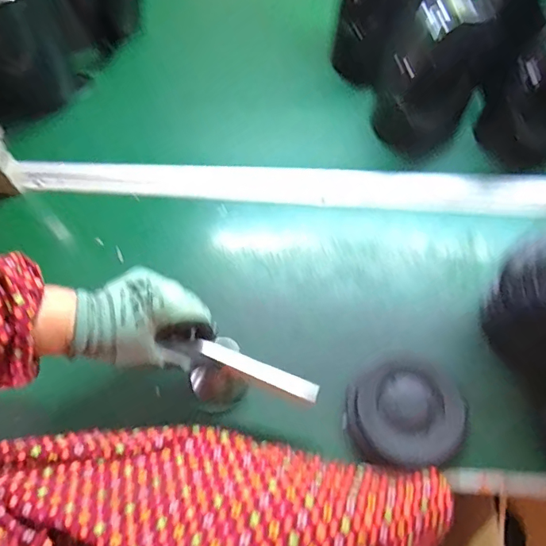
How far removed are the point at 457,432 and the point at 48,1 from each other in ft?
2.421

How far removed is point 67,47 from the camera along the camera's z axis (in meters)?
0.680

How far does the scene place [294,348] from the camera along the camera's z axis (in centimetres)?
53.0

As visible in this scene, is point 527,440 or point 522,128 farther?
point 522,128

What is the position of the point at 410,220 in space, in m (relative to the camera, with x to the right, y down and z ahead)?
(0.179, -0.069, 0.610)

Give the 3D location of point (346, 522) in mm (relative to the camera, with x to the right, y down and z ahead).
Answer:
(56, 190, 356)

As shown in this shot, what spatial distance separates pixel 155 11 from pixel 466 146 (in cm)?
51.0

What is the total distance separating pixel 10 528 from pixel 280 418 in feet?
0.844

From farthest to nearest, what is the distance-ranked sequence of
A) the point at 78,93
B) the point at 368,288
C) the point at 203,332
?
the point at 78,93, the point at 368,288, the point at 203,332

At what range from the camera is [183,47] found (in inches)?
28.25

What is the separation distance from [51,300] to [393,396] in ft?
1.131

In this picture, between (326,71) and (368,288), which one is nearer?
(368,288)

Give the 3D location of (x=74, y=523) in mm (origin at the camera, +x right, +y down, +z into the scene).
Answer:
(-142, 180, 337)

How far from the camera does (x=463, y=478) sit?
0.471 meters

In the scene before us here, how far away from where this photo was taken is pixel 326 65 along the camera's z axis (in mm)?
714

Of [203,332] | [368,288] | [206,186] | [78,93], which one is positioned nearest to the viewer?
[203,332]

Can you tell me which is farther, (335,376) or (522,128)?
(522,128)

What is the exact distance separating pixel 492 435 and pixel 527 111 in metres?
0.419

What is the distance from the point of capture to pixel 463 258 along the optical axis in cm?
58.5

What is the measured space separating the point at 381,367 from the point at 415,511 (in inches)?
5.75

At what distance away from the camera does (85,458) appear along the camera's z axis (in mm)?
416

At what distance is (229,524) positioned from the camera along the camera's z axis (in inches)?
13.55

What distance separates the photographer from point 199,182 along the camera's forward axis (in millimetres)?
627
